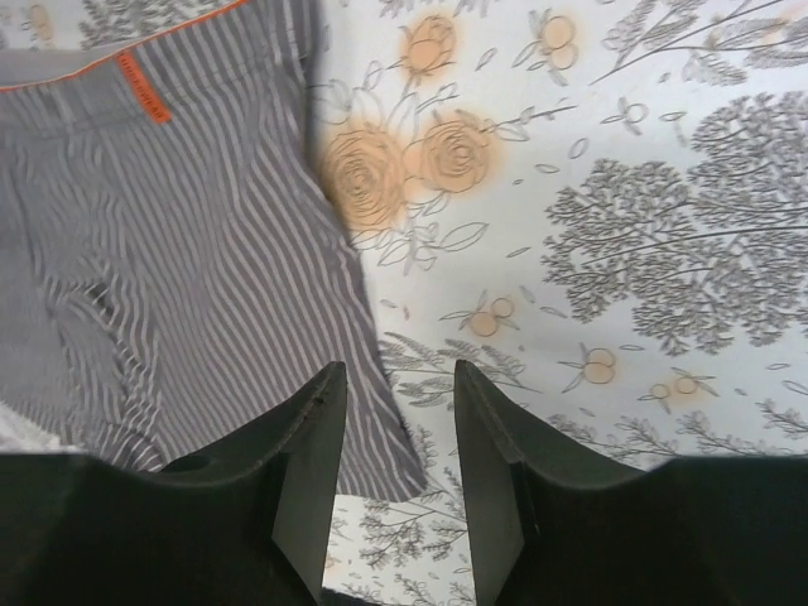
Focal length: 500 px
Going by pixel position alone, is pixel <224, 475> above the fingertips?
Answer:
Nope.
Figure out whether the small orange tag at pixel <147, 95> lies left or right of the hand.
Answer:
Left.
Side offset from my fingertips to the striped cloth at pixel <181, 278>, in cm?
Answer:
Left: 11.8cm.
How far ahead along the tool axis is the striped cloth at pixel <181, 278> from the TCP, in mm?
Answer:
About 100mm.
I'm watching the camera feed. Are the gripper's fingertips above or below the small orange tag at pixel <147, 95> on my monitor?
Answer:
Below.
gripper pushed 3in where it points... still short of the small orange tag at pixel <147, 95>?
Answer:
Yep.
